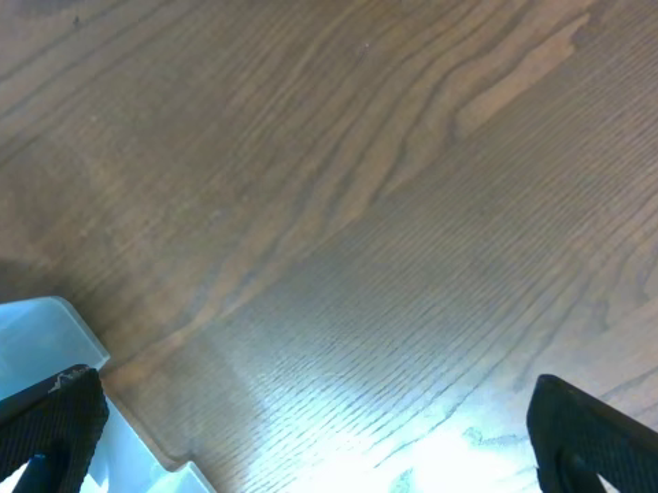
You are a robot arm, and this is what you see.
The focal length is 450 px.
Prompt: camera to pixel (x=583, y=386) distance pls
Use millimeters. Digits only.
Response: 338

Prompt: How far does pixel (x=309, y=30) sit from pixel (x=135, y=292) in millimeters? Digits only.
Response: 231

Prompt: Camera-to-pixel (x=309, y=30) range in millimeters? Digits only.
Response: 313

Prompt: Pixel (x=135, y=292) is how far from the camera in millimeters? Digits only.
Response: 331

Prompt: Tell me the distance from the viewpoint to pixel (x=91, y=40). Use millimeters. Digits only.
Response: 313

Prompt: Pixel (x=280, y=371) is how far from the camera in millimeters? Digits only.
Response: 337

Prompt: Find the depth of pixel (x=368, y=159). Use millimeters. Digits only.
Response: 322

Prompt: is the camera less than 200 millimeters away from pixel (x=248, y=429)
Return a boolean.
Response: False

